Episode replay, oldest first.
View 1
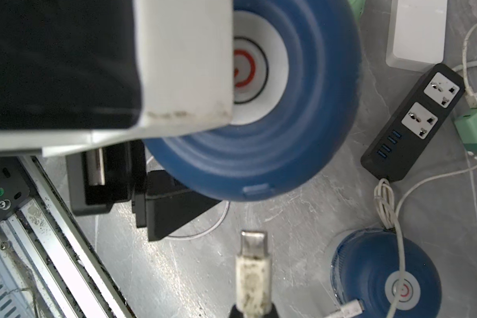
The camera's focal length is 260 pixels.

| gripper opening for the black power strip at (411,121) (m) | 0.05 |
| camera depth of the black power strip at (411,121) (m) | 0.33 |
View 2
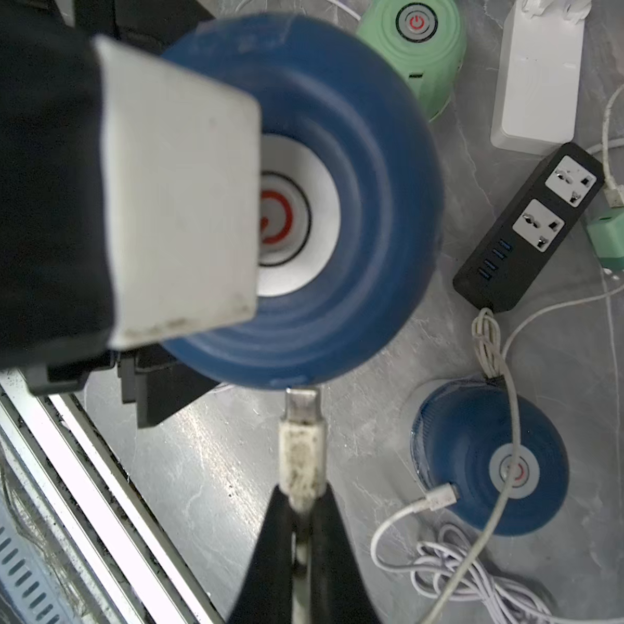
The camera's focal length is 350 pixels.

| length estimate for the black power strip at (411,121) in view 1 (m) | 0.16 |
